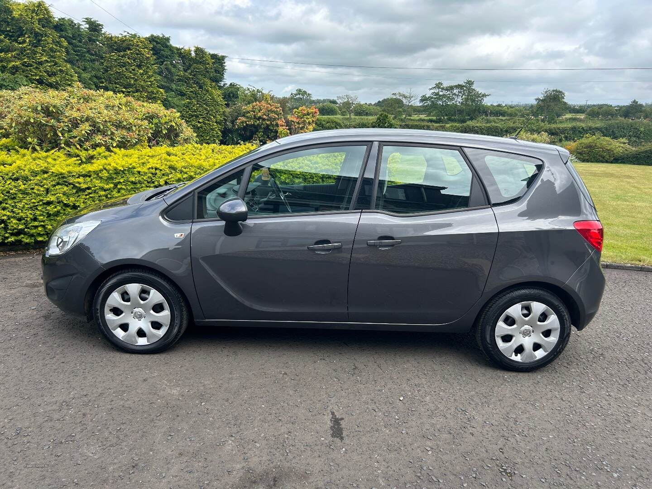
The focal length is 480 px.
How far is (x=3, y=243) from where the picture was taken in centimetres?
650

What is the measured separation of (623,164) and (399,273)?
36.3 meters

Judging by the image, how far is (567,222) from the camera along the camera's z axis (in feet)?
11.7

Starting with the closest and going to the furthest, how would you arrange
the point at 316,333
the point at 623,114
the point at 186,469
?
the point at 186,469, the point at 316,333, the point at 623,114

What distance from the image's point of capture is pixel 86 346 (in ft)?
12.9

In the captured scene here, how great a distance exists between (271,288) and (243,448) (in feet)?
4.11

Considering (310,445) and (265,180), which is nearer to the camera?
(310,445)

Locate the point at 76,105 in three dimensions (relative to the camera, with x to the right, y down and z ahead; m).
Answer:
(-4.38, -2.44, 8.45)

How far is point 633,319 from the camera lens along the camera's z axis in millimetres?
4984

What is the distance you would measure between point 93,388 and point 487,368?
115 inches

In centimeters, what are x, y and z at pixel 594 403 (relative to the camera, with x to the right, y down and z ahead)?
(189, 112, 339)

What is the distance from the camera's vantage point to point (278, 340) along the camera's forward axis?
4160mm

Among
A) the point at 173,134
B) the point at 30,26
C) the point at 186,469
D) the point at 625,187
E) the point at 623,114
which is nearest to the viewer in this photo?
the point at 186,469

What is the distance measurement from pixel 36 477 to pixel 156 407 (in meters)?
0.77

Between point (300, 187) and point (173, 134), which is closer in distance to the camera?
point (300, 187)

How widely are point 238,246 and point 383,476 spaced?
1879 millimetres

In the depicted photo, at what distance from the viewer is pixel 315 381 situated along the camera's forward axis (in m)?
3.51

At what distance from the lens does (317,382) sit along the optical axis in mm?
3504

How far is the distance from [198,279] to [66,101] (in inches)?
262

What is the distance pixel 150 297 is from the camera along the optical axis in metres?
3.69

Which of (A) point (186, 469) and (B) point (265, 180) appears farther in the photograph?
(B) point (265, 180)

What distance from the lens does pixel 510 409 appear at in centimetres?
327

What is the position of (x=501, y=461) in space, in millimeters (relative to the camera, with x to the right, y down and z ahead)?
(1005, 1241, 2752)
